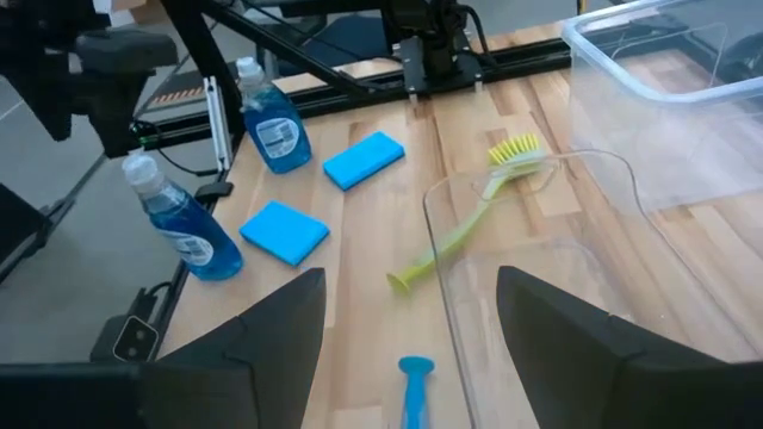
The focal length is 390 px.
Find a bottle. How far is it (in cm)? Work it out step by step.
Pixel: (184, 222)
Edges: (160, 232), (197, 202)
Span in pixels = sqrt((197 - 160)**2 + (232 - 202)**2) = 48 px
True span ~ 4.8 cm
Depth = focal length * true span / span in pixels = 390 * 4.8 / 48 = 39.0 cm
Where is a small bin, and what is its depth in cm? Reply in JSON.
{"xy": [665, 95], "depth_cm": 29.1}
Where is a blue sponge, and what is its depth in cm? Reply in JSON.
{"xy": [281, 230], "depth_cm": 47.4}
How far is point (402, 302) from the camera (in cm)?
38.6
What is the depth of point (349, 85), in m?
0.645
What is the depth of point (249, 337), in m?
0.064
